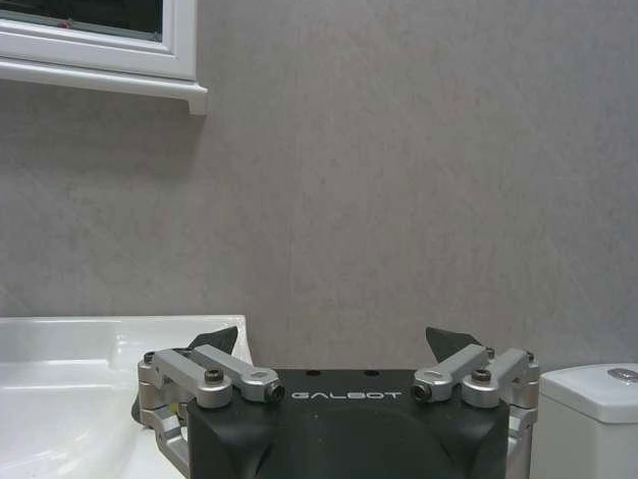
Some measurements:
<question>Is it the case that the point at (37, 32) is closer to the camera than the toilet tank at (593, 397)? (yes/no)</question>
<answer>yes</answer>
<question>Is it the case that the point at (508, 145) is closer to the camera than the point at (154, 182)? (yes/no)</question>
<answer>no</answer>
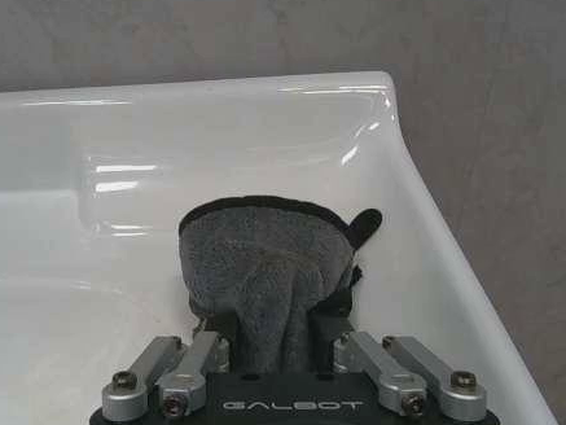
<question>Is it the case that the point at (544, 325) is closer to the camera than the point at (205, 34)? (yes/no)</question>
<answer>no</answer>
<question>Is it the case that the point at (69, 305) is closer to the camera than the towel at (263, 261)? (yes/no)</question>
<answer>no</answer>
